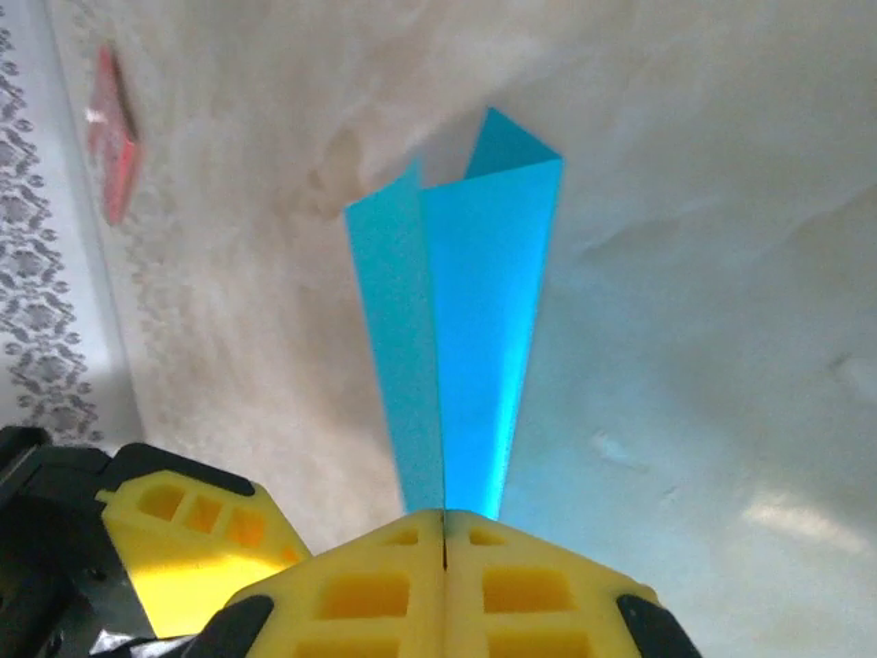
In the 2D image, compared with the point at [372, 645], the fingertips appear higher.
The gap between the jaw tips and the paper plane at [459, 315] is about 6.1 centimetres.
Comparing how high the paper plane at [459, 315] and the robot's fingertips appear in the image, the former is higher.
